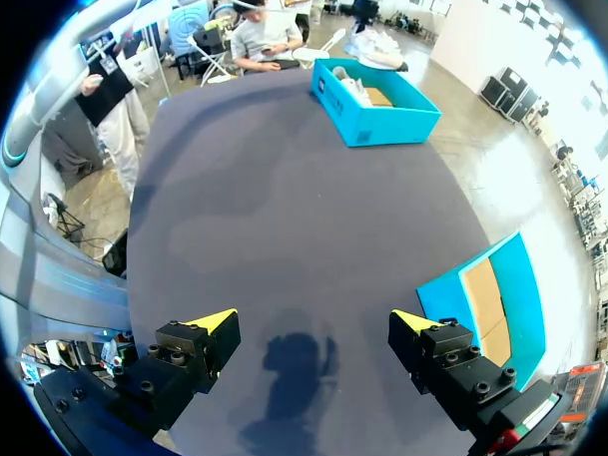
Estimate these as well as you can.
Depth of the spot at (461,228) from the viewer, in inches?

Roughly 18.3 inches

Please report the distance between the lens and the spot at (459,103). Report lengths in inches.

Roughly 98.1 inches

Estimate the distance that separates the spot at (453,208) and the spot at (438,171). Report lengths in inches.

Roughly 5.3 inches

distance from camera to the spot at (438,171), in inches?

Roughly 21.6 inches

How far away does the spot at (319,110) sit from the point where this was shot, in inches?

Roughly 24.6 inches

Quick one: depth of the spot at (480,298), in inches?

Roughly 14.9 inches

